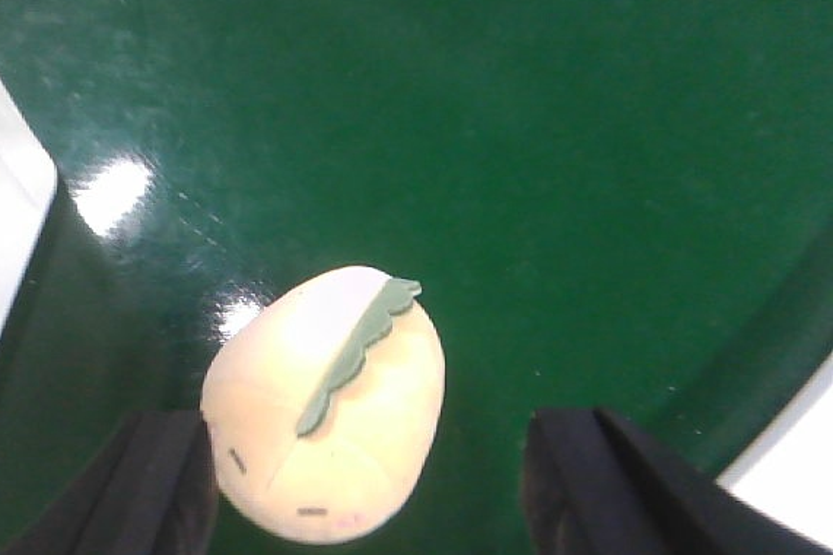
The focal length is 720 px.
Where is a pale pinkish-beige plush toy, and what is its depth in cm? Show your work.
Pixel: (323, 396)
Edges: (297, 286), (359, 534)
Span in the image = √((359 - 297)² + (534 - 286)²) = 256 px
Real span ≈ 8.5 cm
Distance from the camera = focal length × real span / span in the image = 720 × 8.5 / 256 = 23.9 cm
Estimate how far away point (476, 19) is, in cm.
38.4
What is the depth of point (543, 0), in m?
0.39
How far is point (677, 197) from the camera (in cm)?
34.0
